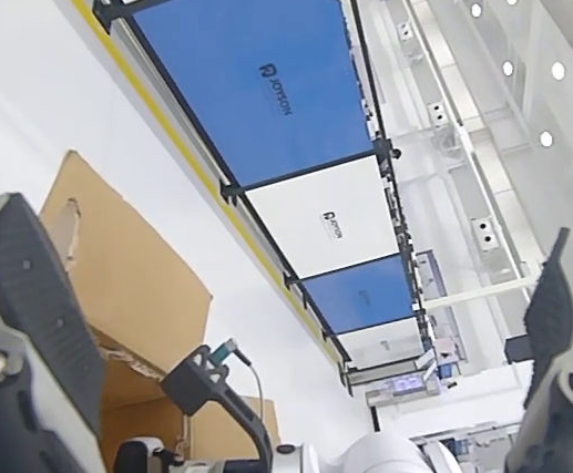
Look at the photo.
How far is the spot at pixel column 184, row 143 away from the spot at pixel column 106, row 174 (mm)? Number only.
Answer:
995
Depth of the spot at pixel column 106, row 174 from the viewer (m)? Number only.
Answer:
2.111
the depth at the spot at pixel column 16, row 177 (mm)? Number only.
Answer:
1584
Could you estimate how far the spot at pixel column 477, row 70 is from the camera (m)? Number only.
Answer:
7.253
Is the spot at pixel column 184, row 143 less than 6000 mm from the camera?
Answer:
yes
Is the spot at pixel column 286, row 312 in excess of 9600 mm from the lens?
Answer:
no
